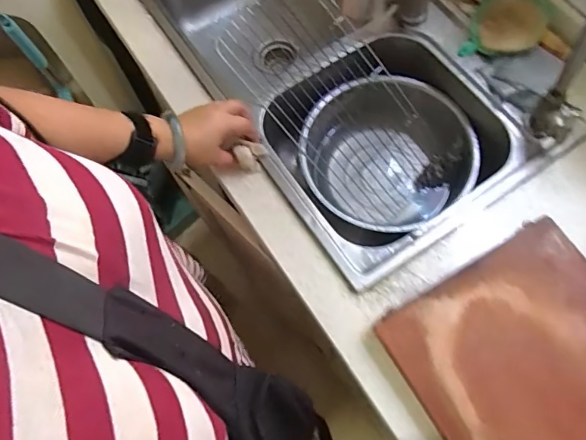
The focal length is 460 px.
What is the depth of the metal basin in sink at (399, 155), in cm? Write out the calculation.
Endpoints: (296, 155), (480, 155)
Actual size ≈ 31.6 cm
Size in the image = 480 - 296 = 184 px
Distance from the camera = focal length * actual size / size in the image = 460 * 31.6 / 184 = 79.0 cm
